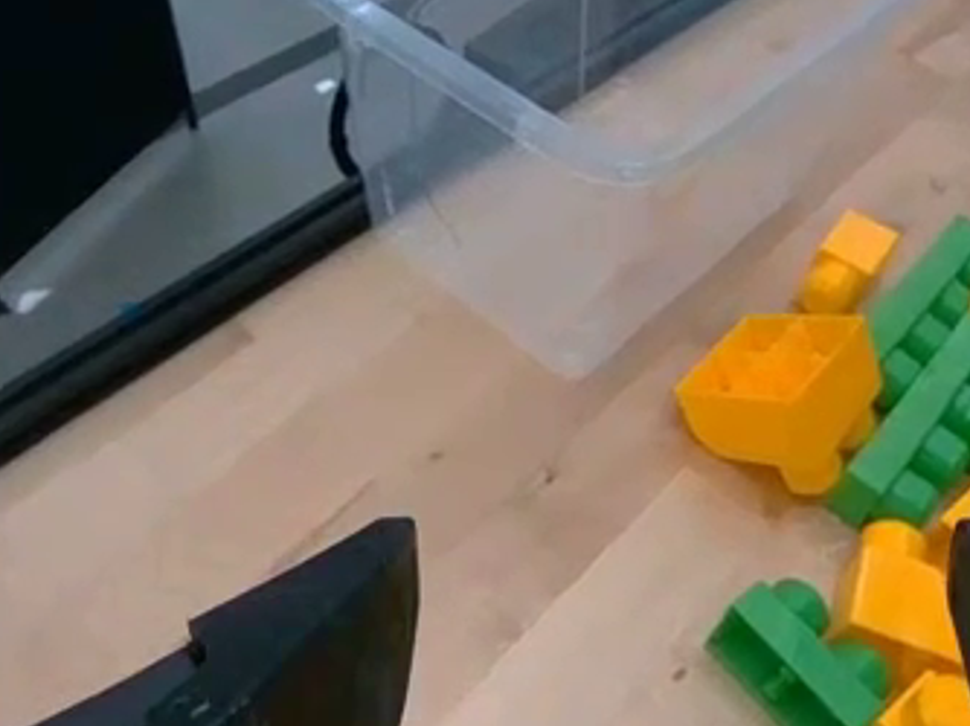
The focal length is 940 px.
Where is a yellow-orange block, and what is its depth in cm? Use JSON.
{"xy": [776, 393], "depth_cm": 39.6}
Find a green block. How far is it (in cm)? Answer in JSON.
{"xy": [814, 683], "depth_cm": 33.6}
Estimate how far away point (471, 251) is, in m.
0.424
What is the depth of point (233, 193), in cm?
173.1
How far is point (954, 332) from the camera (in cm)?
45.0
